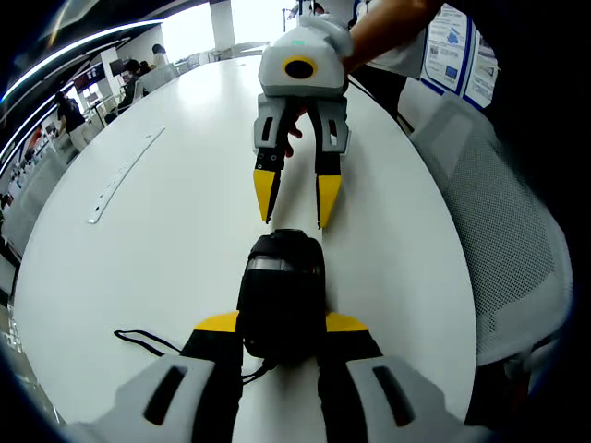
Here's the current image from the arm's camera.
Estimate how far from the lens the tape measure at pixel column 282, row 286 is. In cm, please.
It's roughly 8.7 cm from the lens.
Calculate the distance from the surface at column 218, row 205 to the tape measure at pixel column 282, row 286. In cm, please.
roughly 17.0 cm
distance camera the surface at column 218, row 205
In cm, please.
The camera is 22.6 cm from the surface at column 218, row 205.
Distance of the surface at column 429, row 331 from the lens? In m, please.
About 0.135 m.
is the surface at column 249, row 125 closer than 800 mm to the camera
Yes
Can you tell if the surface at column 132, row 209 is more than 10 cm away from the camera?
Yes
